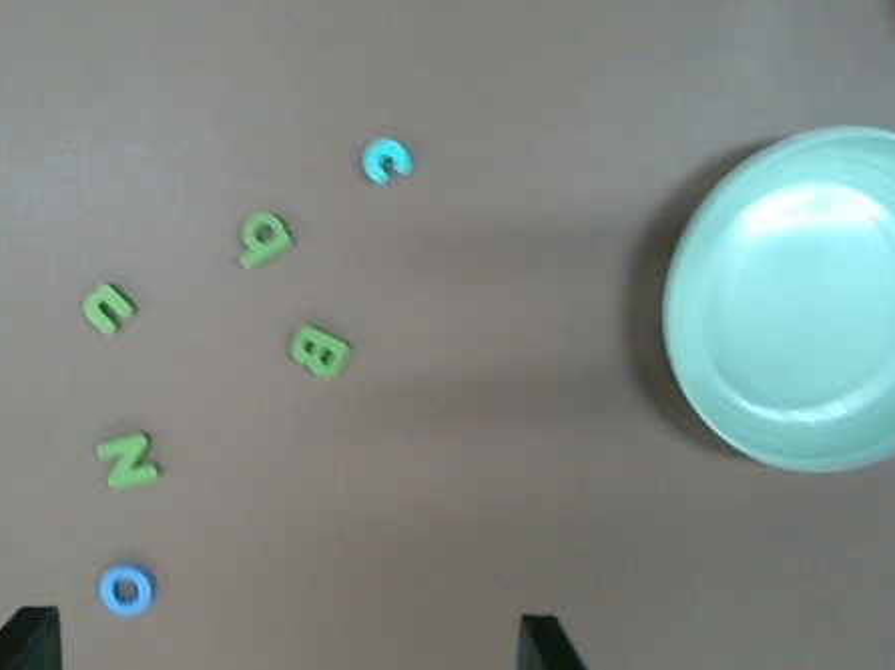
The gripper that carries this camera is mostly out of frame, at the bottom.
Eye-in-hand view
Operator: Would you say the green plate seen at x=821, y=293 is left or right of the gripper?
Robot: Right.
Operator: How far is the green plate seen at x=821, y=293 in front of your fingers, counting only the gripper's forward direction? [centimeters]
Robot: Still 31.2 centimeters.
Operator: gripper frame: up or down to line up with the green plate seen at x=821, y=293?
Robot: To aim directly at the green plate seen at x=821, y=293, the end effector must shift, in its own frame, up.
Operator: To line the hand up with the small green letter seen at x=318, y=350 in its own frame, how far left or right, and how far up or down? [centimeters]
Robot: It's 0.3 centimeters left and 4.0 centimeters up in the gripper's frame.
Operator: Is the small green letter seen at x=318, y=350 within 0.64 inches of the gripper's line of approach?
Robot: Nope
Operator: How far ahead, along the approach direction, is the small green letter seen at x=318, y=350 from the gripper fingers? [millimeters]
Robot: About 308 millimeters, forward only.
